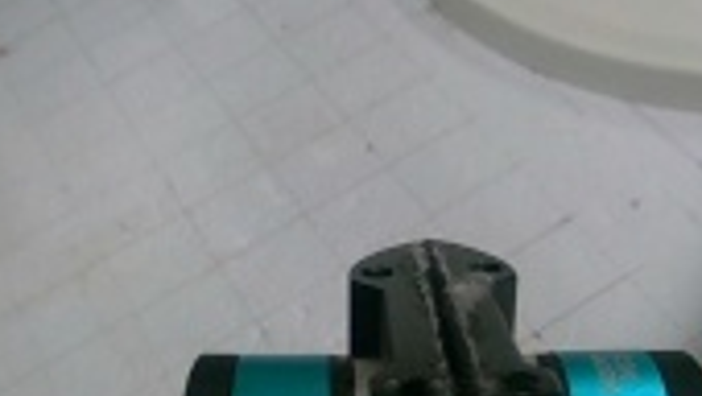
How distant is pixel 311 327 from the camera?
19.6 centimetres

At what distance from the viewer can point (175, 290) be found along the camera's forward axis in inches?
8.26

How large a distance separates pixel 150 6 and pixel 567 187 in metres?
0.14

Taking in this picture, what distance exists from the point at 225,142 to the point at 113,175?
31 mm

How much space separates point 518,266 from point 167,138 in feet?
0.33

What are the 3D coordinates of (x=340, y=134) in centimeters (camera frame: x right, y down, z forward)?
(-0.3, -1.6, 23.1)

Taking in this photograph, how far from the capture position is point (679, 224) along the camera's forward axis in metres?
0.20

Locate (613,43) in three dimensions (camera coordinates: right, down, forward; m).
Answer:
(0.062, -0.036, 0.218)

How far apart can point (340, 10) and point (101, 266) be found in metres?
0.10

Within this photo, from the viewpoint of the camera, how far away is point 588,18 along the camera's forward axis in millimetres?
225

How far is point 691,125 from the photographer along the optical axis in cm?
21.2

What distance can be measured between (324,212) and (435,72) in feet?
0.17

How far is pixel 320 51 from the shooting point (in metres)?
0.25

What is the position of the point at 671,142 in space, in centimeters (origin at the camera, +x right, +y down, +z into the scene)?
(7.3, -1.2, 21.0)

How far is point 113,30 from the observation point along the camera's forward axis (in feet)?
0.90

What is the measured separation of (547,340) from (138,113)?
13.0 centimetres

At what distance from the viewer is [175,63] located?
260mm

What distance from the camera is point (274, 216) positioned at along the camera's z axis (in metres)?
0.22
